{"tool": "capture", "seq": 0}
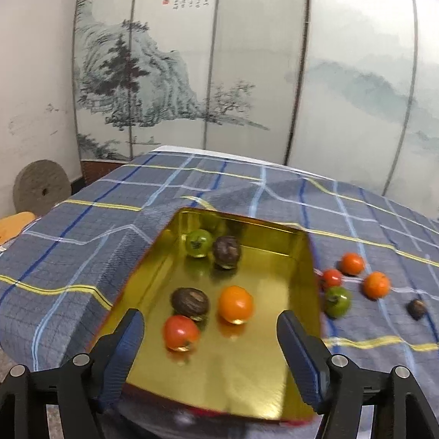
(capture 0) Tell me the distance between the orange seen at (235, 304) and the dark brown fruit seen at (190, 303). 43 mm.
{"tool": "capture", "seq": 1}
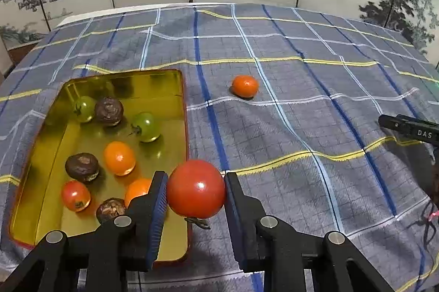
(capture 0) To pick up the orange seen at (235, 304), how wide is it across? 35 mm.
